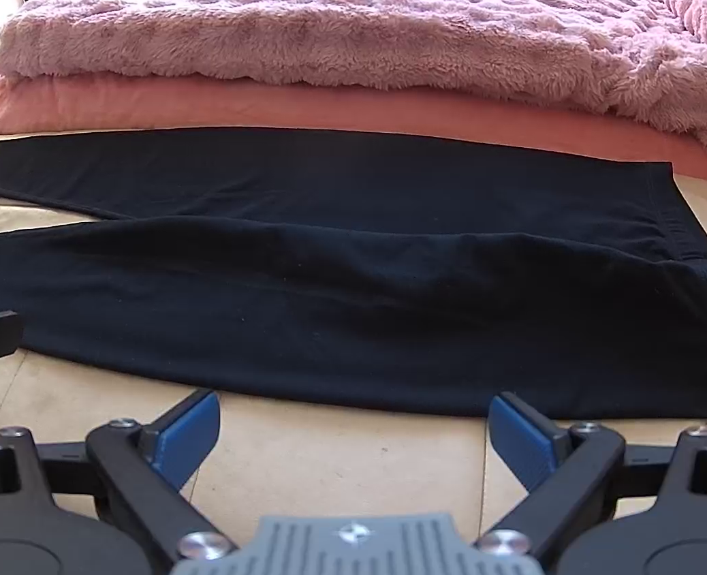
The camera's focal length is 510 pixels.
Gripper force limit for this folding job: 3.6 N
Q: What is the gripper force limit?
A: The gripper force limit is 3.6 N.
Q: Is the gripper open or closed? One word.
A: Open
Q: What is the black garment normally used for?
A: Wearing on the legs
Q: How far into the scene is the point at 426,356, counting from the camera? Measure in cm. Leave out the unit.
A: 41.2
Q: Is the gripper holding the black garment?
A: No, it isn't.
